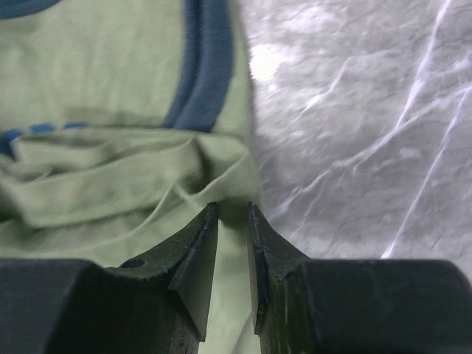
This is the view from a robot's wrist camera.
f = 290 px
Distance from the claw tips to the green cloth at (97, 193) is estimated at 2.7 in.
